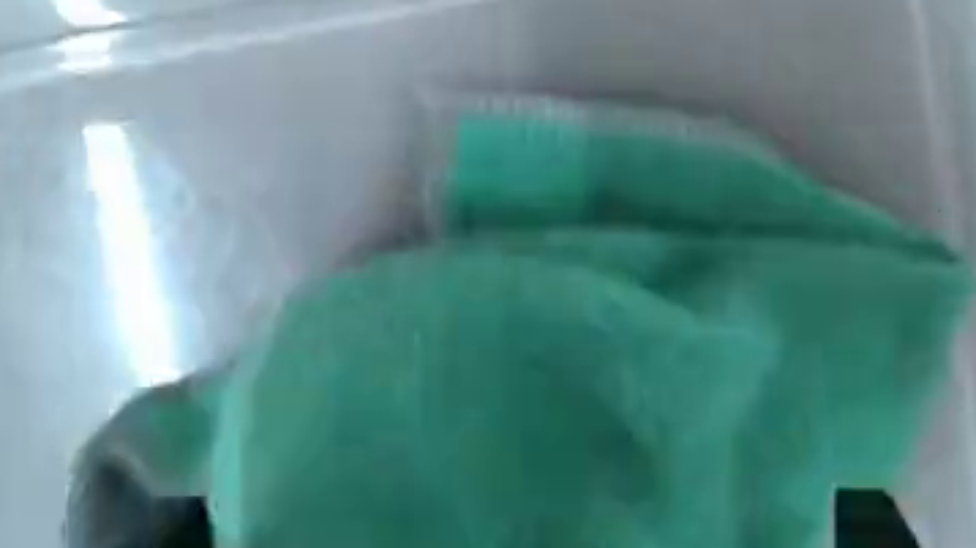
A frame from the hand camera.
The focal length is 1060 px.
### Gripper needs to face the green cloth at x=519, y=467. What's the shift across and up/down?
left by 0.2 cm / up by 0.4 cm

